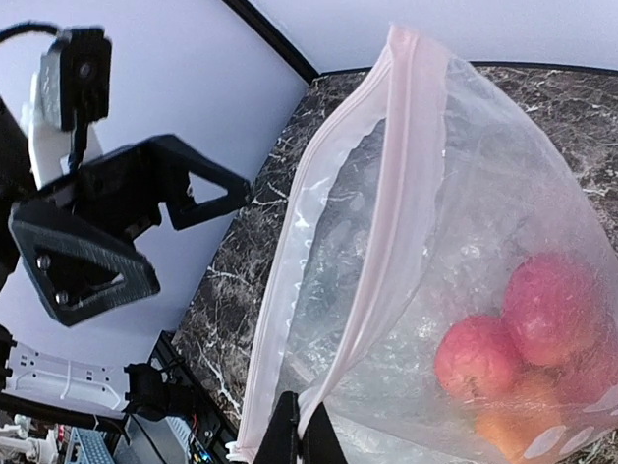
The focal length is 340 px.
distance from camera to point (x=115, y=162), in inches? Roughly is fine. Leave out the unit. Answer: 7
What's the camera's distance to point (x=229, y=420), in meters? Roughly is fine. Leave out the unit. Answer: 0.48
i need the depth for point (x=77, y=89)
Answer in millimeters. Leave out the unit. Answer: 135
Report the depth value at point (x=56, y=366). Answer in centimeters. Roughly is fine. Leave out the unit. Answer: 36
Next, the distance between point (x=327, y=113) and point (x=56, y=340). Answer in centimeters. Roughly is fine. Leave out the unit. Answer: 75
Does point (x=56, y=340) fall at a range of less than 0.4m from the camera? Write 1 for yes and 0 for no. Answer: 0
